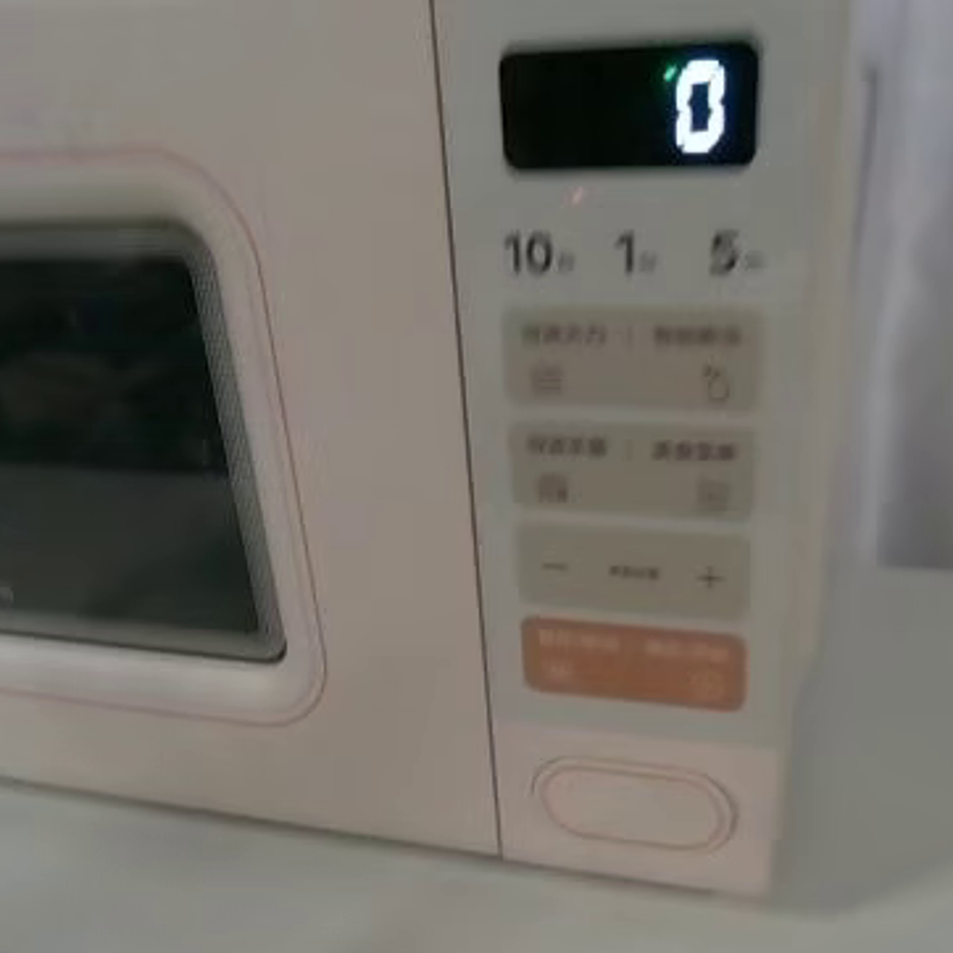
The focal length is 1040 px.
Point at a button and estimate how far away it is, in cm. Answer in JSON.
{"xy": [627, 798], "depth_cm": 29.4}
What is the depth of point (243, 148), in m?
0.233
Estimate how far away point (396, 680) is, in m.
0.297
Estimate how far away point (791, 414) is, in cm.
23.0
